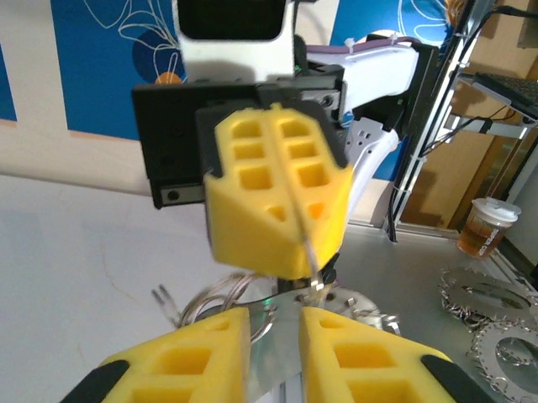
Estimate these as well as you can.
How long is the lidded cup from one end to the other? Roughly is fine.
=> Roughly 6 in.
